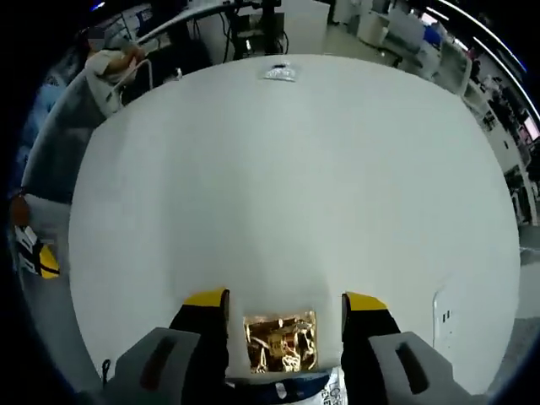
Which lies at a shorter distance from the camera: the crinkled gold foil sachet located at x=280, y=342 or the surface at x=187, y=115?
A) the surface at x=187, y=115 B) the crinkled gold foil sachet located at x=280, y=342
B
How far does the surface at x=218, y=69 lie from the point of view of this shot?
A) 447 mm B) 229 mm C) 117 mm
B
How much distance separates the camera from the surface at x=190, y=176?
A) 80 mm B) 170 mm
B
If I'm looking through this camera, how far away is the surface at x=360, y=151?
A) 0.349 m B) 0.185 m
B
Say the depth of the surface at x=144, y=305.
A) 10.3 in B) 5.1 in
B
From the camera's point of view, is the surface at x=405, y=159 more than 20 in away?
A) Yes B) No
B
